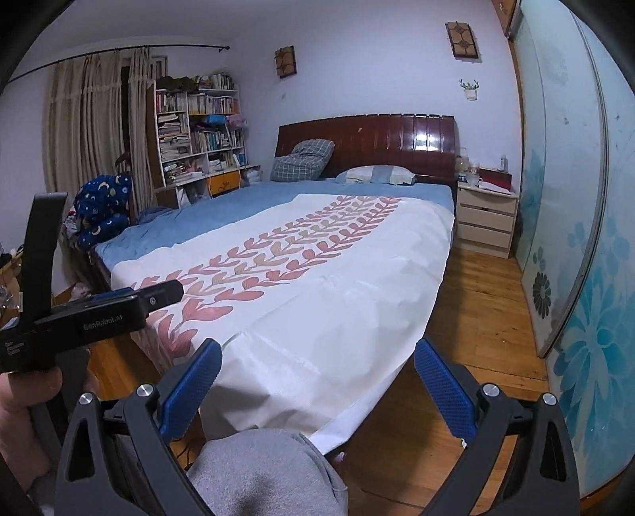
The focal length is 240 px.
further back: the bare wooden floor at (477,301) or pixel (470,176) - Pixel (470,176).
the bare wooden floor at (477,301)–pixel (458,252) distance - 0.7 metres.
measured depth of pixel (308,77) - 2.0 metres.
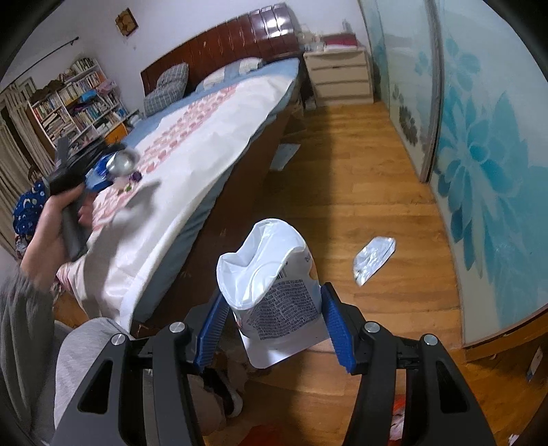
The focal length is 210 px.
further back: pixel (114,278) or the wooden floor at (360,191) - The wooden floor at (360,191).
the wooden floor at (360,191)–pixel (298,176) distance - 0.3 metres.
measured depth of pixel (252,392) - 0.5 metres.
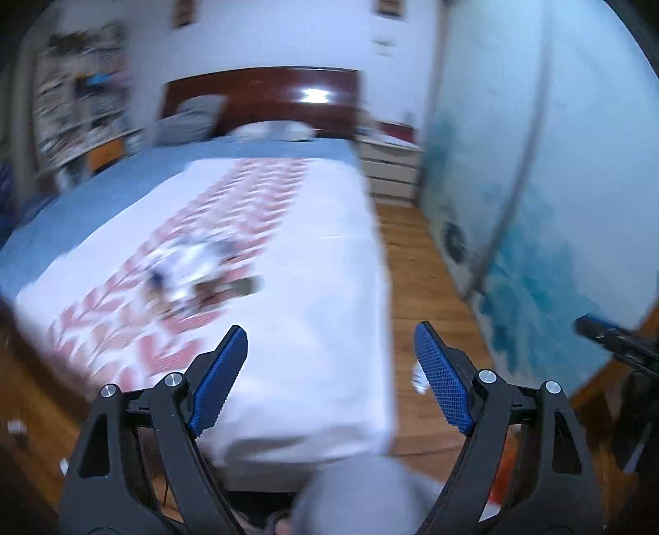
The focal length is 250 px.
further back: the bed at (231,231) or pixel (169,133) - Pixel (169,133).
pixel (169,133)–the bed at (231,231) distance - 1.7 metres.
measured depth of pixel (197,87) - 1.6 metres.
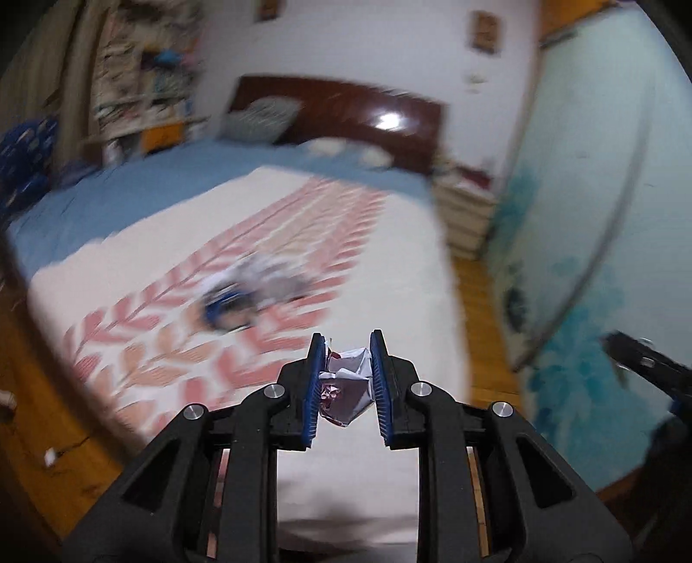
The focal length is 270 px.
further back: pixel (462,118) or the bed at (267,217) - Pixel (462,118).
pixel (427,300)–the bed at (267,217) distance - 0.5 metres.
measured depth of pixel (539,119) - 1.3 metres.
